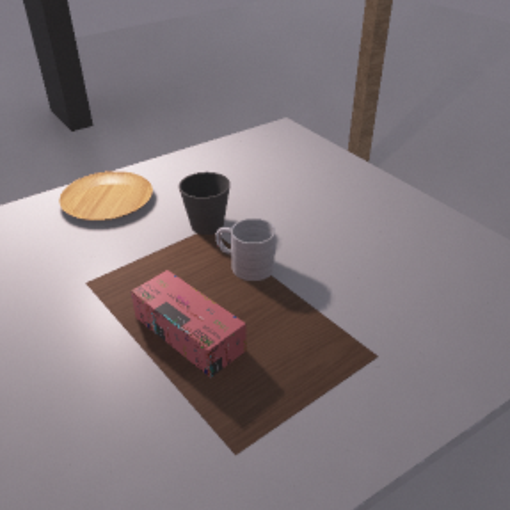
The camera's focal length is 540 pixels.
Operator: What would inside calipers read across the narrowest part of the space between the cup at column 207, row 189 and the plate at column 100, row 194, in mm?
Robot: roughly 106 mm
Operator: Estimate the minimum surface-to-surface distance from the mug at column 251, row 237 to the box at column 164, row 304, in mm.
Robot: roughly 117 mm
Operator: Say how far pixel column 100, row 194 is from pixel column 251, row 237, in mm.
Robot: roughly 405 mm
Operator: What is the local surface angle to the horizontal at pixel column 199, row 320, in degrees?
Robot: roughly 0°
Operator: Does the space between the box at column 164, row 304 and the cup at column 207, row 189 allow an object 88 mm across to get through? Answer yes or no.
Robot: yes
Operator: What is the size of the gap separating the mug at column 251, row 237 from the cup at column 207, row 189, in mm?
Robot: roughly 63 mm
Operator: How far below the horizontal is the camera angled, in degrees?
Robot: roughly 37°
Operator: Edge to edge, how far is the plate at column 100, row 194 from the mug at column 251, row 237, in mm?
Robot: roughly 221 mm
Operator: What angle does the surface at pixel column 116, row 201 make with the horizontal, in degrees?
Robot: roughly 0°
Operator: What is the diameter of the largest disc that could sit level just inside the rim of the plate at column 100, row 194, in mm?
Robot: roughly 197 mm
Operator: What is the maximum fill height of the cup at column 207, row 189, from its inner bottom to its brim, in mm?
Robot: roughly 86 mm
